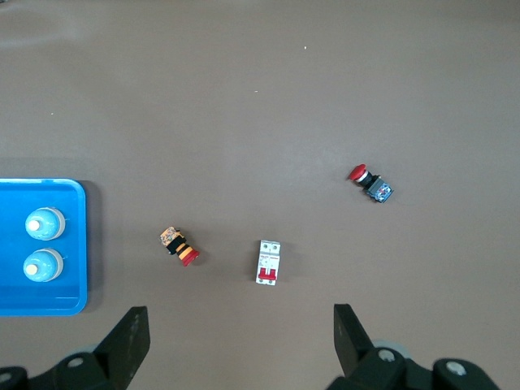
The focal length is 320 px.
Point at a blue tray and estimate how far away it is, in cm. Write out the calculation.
Pixel: (62, 296)
Opposite edges: (43, 179), (43, 315)
Apparent span = 315 − 179 = 136 px
Physical span ≈ 26.0 cm
Depth = focal length × physical span ÷ apparent span = 320 × 26.0 ÷ 136 = 61.2 cm
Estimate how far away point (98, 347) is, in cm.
11.5
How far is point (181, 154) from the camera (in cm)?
61.3
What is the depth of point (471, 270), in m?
0.613
